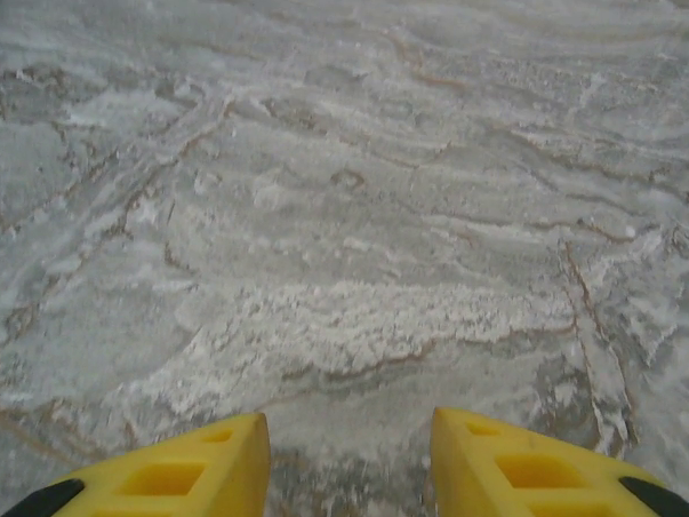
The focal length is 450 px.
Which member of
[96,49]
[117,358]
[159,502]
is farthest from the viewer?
[96,49]

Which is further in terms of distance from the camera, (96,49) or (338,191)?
(96,49)

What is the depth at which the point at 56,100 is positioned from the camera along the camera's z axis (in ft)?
0.732

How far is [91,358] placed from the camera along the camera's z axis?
148mm

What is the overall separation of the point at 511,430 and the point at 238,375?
0.095 metres

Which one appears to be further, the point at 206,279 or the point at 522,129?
the point at 522,129

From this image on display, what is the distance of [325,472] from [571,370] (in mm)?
91

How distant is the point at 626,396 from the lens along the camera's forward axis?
0.148 metres

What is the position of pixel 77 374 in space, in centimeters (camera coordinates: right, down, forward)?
(-8.8, 3.8, 14.5)

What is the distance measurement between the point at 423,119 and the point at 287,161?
0.074m

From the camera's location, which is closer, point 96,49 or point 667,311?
point 667,311

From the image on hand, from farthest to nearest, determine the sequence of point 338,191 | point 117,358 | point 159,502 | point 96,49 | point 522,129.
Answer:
point 96,49 > point 522,129 > point 338,191 > point 117,358 > point 159,502

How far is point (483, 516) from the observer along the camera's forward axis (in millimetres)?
60

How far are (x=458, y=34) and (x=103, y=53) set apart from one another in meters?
0.208

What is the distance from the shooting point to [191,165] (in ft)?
0.660

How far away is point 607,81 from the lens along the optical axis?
0.832 ft

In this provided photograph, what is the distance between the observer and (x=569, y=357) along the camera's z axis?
0.156m

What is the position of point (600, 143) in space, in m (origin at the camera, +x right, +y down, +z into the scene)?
(0.128, -0.058, 0.222)

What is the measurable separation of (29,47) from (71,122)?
76mm

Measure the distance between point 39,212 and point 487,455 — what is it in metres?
0.193

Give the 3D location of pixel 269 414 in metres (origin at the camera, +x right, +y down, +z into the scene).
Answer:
(-0.024, 0.049, 0.140)

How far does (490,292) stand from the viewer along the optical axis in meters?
0.170

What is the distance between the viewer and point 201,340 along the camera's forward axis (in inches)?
6.05
